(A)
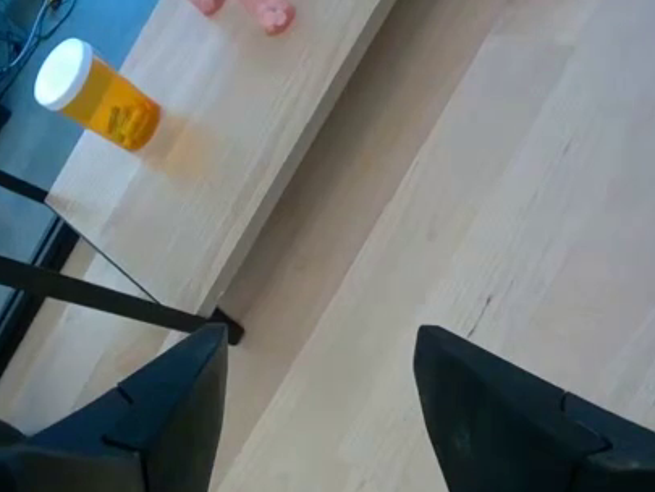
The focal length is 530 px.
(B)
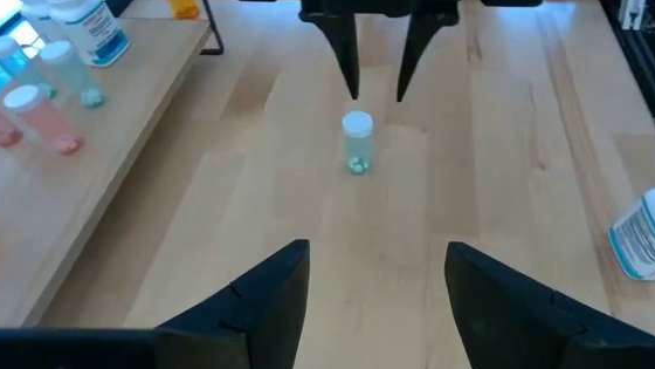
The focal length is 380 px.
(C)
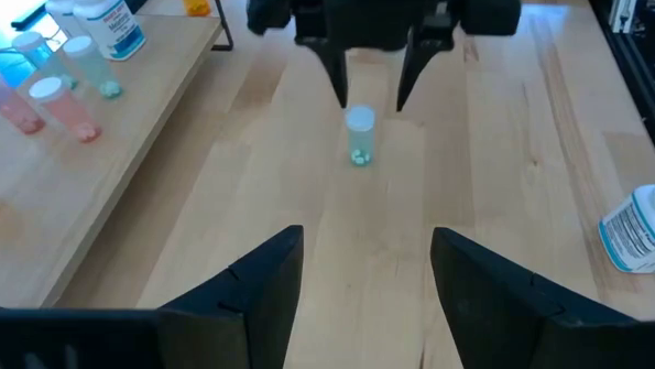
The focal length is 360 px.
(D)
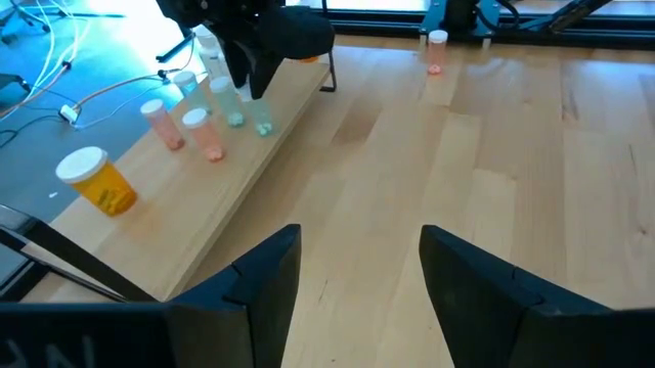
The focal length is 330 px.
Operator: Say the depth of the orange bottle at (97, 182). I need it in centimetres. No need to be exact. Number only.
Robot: 33
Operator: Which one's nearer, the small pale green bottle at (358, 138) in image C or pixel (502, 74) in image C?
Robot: small pale green bottle at (358, 138) in image C
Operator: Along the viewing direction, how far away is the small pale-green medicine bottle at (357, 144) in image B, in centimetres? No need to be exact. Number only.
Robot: 34
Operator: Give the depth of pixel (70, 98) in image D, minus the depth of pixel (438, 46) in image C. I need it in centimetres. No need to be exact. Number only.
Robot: 214
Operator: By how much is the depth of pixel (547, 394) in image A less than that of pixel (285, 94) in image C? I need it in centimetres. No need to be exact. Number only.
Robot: 37
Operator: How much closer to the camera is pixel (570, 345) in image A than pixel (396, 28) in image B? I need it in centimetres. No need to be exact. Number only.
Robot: 29
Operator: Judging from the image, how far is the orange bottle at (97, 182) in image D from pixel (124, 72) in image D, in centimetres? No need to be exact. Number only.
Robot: 275
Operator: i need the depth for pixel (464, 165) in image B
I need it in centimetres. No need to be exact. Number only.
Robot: 37
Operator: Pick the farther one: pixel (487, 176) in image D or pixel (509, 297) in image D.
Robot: pixel (487, 176) in image D
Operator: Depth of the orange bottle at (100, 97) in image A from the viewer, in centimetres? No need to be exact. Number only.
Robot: 31
